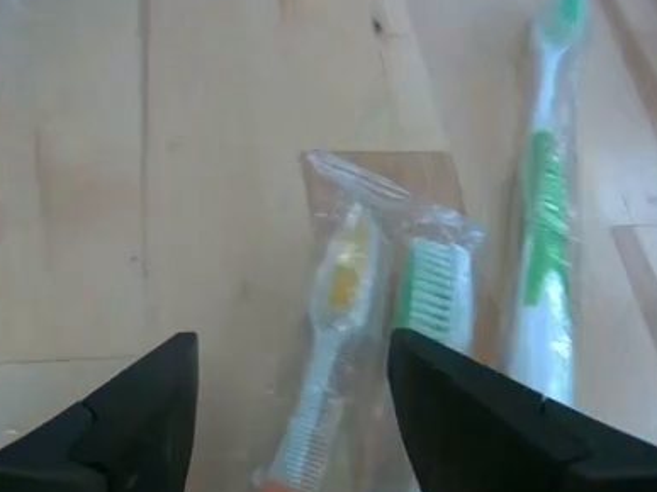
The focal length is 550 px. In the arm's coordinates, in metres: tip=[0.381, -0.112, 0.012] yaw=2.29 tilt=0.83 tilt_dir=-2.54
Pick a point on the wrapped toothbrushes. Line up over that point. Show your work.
Wrapped toothbrushes: pixel (335, 353)
Spot straight below the gripper: (282, 380)
Error right in the image ≈ 0.014 m
Error up in the image ≈ 0.007 m
Image right, in the arm's axes = (cos(yaw), sin(yaw)) = (cos(2.29), sin(2.29)) = (-0.659, 0.752)
Image up, in the arm's axes = (-sin(yaw), cos(yaw)) = (-0.752, -0.659)
Move = error right × image right + error up × image up = 0.014 × (-0.659, 0.752) + 0.007 × (-0.752, -0.659) = (-0.014, 0.006) m
Target = tip + move = (0.381, -0.112) + (-0.014, 0.006) = (0.367, -0.106) m
Distance to move = √((-0.014)² + 0.006²) = 0.015 m
Lined up already (within 0.02 m)? 0.015 < 0.02, so yes
